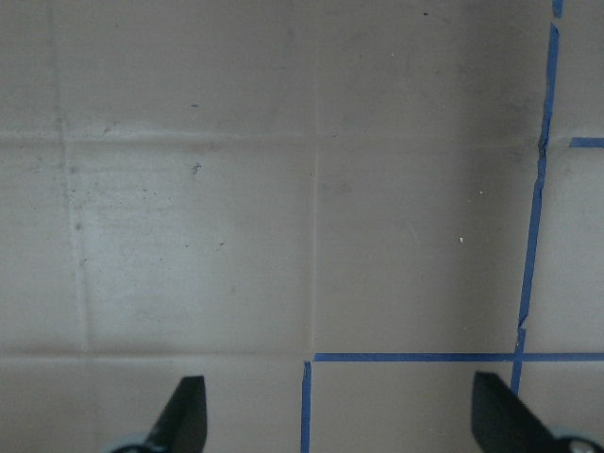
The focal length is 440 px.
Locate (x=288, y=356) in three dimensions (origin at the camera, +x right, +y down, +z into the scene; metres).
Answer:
(-0.017, 0.143, 0.488)

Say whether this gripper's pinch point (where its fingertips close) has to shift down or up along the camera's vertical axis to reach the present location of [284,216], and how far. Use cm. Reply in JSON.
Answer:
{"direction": "up", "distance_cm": 7.0}

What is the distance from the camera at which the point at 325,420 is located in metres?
0.506

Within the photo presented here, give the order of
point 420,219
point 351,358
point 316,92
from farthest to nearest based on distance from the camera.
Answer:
point 351,358 > point 420,219 > point 316,92

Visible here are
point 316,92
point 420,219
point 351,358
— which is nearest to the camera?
point 316,92

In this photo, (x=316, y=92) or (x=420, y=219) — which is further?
(x=420, y=219)

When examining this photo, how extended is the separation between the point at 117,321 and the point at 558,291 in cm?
48.0

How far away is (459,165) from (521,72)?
0.349ft

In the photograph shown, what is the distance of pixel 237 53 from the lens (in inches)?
16.56

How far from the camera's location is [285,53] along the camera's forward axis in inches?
16.59

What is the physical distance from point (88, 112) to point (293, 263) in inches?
10.02

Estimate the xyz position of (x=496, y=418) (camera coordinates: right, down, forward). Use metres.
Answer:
(0.056, 0.055, 0.127)

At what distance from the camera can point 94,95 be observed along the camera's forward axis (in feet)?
1.400

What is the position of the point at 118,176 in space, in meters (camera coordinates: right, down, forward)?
(-0.187, -0.053, 0.444)

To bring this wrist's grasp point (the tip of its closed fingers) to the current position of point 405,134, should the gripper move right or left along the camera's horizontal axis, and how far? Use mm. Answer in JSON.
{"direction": "right", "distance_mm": 90}

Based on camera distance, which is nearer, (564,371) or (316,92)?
(316,92)

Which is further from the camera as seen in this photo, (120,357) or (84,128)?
(120,357)

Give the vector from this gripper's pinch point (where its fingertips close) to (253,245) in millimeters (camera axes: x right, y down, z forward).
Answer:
(-65, -39, 301)

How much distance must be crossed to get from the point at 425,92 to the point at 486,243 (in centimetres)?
17.0

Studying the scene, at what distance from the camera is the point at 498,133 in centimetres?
44.0

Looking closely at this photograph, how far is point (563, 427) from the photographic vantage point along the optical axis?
0.512 m

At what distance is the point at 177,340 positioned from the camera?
48.2 cm

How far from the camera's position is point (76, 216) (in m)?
0.451

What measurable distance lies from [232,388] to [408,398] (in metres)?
0.200

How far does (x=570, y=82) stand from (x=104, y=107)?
0.460 metres

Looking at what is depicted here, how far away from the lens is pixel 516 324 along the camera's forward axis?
483 mm

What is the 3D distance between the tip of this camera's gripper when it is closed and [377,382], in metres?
0.363
